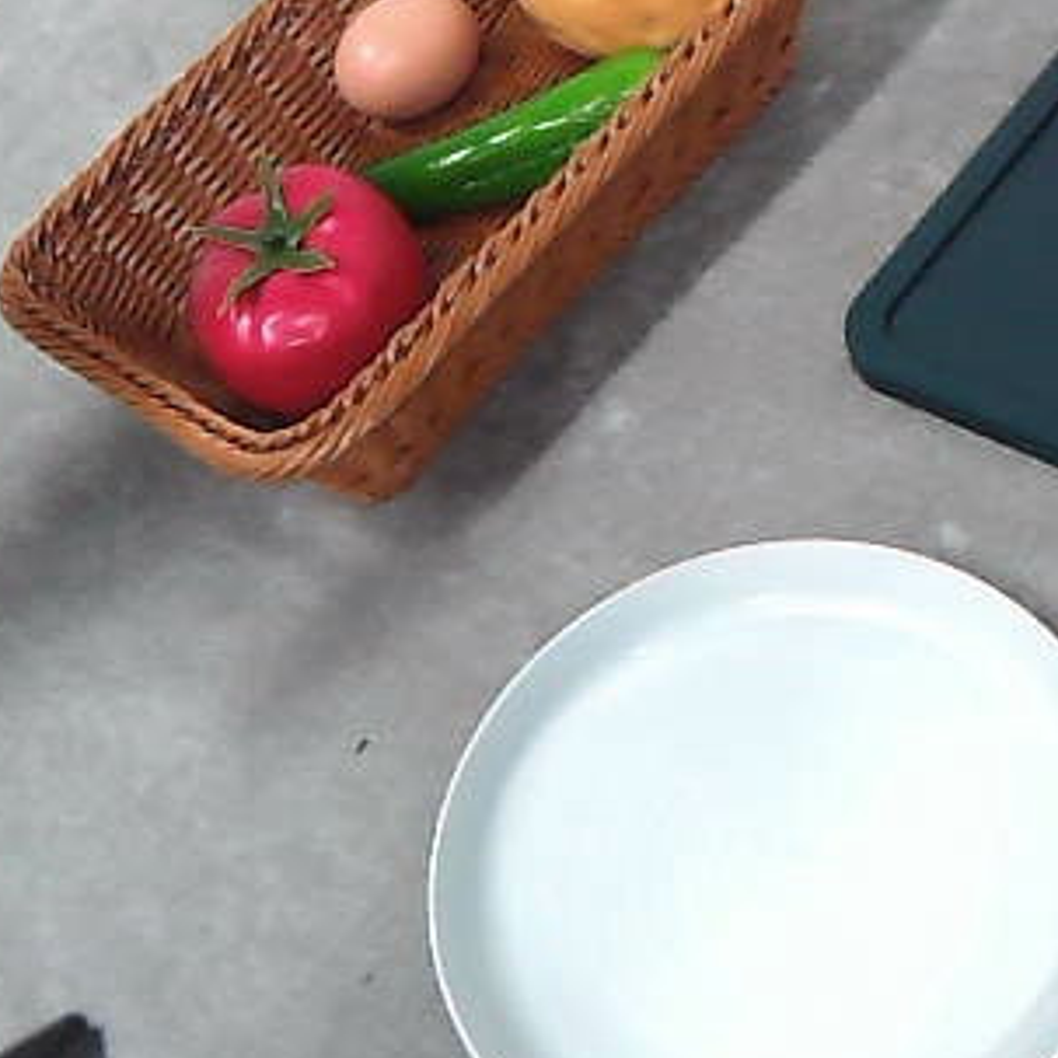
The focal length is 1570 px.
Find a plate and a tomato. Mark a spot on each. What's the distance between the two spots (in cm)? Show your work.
Plate: pixel (783, 860), depth ~ 41.7 cm
Tomato: pixel (309, 270), depth ~ 48.3 cm
Gap in the image plane ~ 22.2 cm
Depth gap = 48.3 - 41.7 = 6.6 cm
Straight-line distance = sqrt(gap in the image plane**2 + depth gap**2) = sqrt(22.2**2 + 6.6**2) = 23.2 cm
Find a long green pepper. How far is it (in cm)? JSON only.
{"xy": [480, 165], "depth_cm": 55.0}
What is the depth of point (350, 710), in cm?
49.6
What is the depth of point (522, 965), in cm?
42.6
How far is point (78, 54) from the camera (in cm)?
74.7
